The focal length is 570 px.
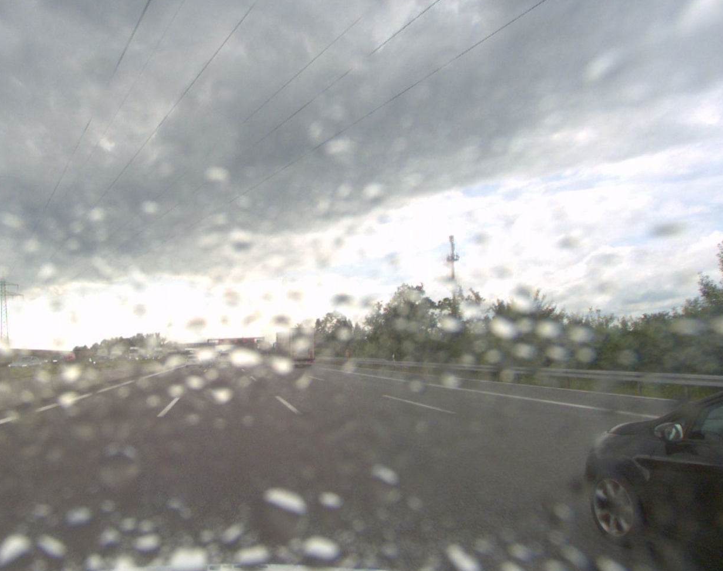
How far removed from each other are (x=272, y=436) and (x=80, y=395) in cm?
1311

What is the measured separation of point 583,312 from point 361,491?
37.8 metres

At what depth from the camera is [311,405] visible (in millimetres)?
16123

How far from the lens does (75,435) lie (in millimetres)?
9642

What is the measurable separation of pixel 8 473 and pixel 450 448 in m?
6.47

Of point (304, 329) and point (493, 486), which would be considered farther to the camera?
point (304, 329)

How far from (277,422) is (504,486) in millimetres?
6247

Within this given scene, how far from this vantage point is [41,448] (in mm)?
8089

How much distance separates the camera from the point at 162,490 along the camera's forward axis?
5.79 metres

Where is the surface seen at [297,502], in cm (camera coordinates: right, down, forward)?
(-65, 215, 559)

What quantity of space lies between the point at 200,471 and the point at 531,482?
3890 millimetres

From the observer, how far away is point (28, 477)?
6.07 m

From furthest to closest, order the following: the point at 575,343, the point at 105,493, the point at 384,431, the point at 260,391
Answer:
the point at 575,343, the point at 260,391, the point at 384,431, the point at 105,493

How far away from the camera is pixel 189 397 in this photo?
60.4 ft

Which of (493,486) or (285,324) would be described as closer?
(493,486)

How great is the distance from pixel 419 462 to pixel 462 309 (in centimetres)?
6645

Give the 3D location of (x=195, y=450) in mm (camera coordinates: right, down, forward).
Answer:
(-2532, 2499, 8244)

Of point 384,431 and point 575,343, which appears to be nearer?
point 384,431

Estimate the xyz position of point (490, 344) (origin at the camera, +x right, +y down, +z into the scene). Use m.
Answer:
(7.50, 3.81, 38.68)

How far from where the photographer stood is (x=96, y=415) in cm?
1282

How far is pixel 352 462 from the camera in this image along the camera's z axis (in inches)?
306

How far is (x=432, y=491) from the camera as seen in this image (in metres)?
6.33

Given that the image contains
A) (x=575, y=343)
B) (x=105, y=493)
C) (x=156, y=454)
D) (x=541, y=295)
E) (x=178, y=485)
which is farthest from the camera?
(x=541, y=295)
